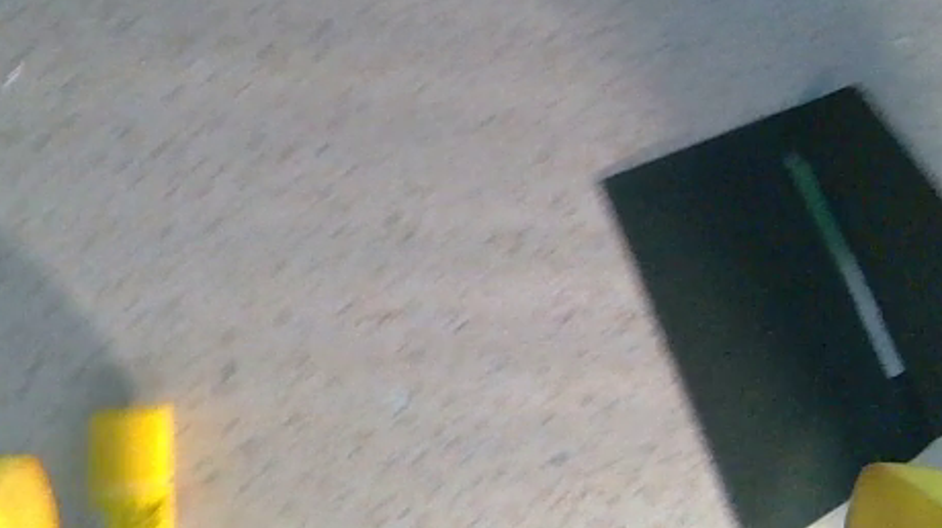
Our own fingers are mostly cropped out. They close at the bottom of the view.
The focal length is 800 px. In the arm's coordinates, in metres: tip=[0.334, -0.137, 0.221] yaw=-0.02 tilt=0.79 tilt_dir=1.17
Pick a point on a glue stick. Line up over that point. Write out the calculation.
Glue stick: at (134, 490)
Going straight down, the gripper lands at: (240, 443)
Offset right in the picture ~ -0.035 m
Offset up in the picture ~ -0.013 m
Picture right, in the arm's axes = (cos(yaw), sin(yaw)) = (cos(-0.02), sin(-0.02)) = (1.000, -0.020)
Picture up, in the arm's axes = (-sin(yaw), cos(yaw)) = (0.020, 1.000)
Move = offset right * picture right + offset up * picture up = -0.035 * (1.000, -0.020) + (-0.013) * (0.020, 1.000) = (-0.035, -0.012) m
New position = tip + move = (0.334, -0.137) + (-0.035, -0.012) = (0.299, -0.149) m
Distance to move = sqrt((-0.035)**2 + (-0.012)**2) = 0.037 m
Lined up before the move (within 0.02 m)? 0.037 >= 0.02, so no
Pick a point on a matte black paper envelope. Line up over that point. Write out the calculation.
Matte black paper envelope: at (807, 265)
Going straight down, the gripper lands at: (240, 443)
Offset right in the picture ~ 0.258 m
Offset up in the picture ~ 0.081 m
Picture right, in the arm's axes = (cos(yaw), sin(yaw)) = (cos(-0.02), sin(-0.02)) = (1.000, -0.020)
Picture up, in the arm's axes = (-sin(yaw), cos(yaw)) = (0.020, 1.000)
Move = offset right * picture right + offset up * picture up = 0.258 * (1.000, -0.020) + 0.081 * (0.020, 1.000) = (0.260, 0.076) m
New position = tip + move = (0.334, -0.137) + (0.260, 0.076) = (0.594, -0.061) m
Distance to move = sqrt(0.260**2 + 0.076**2) = 0.271 m
Lined up before the move (within 0.02 m)? 0.271 >= 0.02, so no
